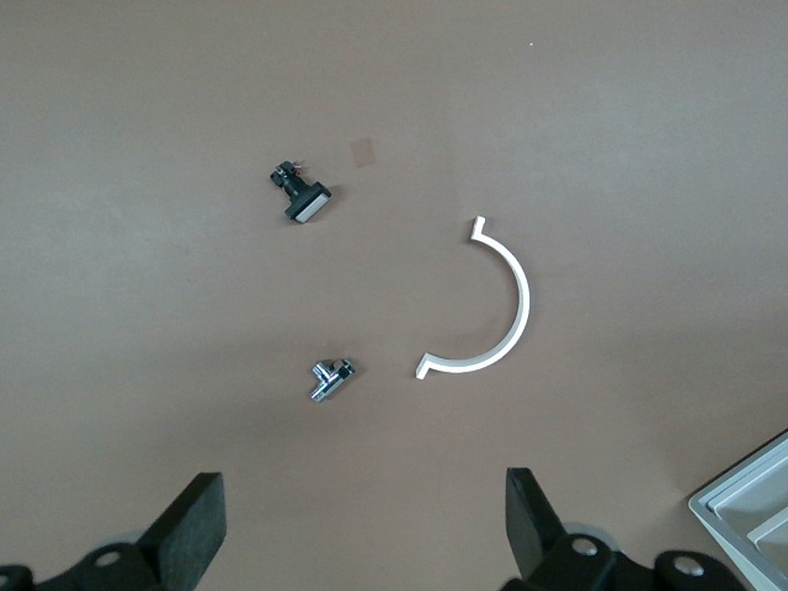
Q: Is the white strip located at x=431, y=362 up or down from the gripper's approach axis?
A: You'd move down.
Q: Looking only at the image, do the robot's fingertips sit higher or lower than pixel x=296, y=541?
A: In the image, the robot's fingertips appear higher than pixel x=296, y=541.
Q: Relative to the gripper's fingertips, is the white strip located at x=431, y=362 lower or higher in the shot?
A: The white strip located at x=431, y=362 is higher in the shot.
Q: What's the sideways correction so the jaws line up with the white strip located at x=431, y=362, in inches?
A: 1.9 inches to the right, more or less.
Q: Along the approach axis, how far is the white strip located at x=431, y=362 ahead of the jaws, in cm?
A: 37.4 centimetres.
